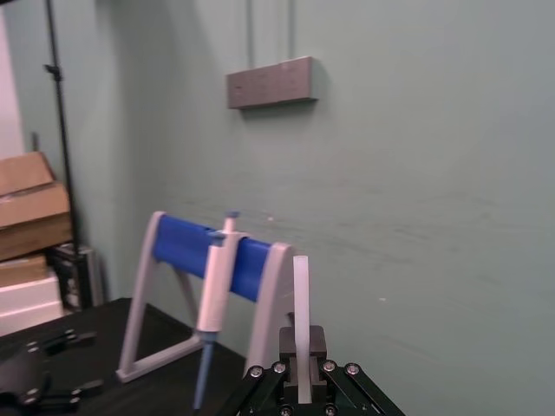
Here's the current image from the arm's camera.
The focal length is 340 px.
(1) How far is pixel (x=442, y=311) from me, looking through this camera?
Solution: 65.4 cm
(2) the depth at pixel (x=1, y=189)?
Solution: 152.3 cm
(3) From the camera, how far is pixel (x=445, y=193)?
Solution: 62.4 cm
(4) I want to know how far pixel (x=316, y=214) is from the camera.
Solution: 80.9 cm
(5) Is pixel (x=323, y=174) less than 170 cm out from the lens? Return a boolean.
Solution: True
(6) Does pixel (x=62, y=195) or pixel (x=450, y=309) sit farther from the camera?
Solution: Pixel (x=62, y=195)
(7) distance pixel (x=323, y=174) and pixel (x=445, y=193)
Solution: 26.3 cm
